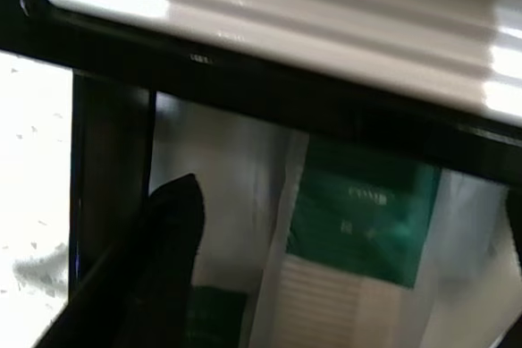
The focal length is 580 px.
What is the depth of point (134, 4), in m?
0.089
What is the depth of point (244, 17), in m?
0.088
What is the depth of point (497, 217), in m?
0.133
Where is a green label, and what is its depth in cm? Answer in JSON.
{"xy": [366, 193], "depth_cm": 11.4}
